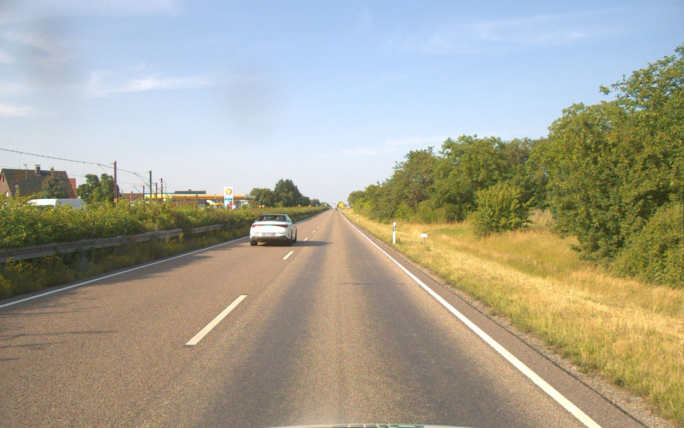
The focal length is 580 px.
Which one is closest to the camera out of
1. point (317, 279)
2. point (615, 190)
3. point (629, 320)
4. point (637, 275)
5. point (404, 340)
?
point (404, 340)

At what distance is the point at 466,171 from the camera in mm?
68868

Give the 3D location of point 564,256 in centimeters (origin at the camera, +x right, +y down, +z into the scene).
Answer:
(947, 191, 2516)

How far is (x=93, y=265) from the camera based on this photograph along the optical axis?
13.9 meters

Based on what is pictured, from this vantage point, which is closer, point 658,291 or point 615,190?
point 658,291

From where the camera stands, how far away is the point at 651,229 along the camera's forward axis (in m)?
18.3

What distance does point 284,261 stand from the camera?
1767 cm

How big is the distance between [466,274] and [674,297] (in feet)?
17.0

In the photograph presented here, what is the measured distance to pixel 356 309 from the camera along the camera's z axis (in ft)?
30.1

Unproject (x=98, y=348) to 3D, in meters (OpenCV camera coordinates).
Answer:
(-2.73, 1.44, 6.31)

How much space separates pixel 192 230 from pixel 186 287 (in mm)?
13850

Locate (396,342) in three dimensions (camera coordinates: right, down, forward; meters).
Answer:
(0.58, 1.49, 6.78)

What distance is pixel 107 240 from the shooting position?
1621 centimetres

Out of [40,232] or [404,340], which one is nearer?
[404,340]

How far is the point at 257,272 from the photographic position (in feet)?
47.9

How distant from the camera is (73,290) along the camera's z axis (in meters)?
11.1

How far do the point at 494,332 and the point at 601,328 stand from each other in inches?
60.7

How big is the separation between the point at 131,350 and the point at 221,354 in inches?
42.4

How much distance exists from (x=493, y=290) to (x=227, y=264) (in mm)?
8260

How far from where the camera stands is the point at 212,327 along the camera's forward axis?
24.8 ft

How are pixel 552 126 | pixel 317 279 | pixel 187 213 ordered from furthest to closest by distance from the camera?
pixel 552 126
pixel 187 213
pixel 317 279

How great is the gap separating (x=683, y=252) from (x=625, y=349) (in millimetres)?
12299

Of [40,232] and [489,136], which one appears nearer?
[40,232]
